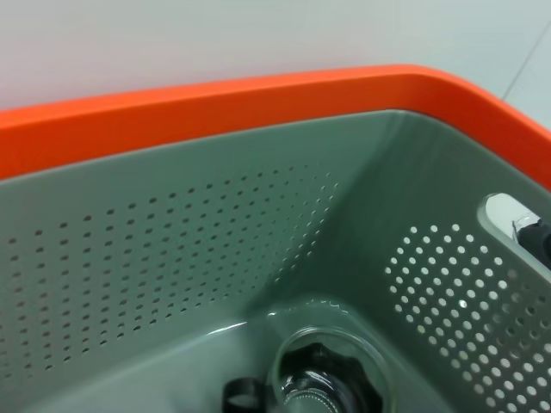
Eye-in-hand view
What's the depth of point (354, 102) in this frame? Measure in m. 0.277 metres
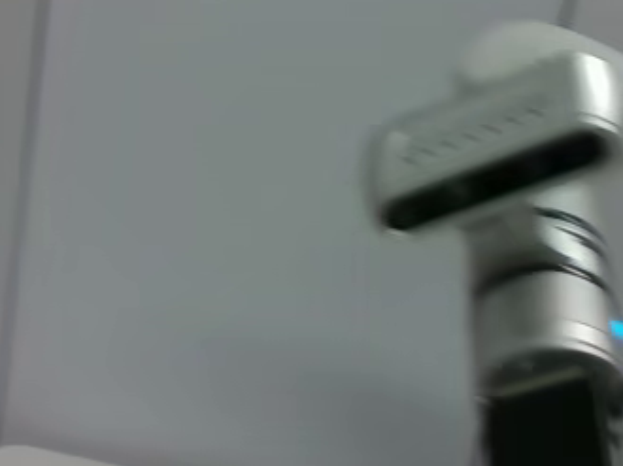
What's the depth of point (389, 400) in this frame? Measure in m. 0.867 metres
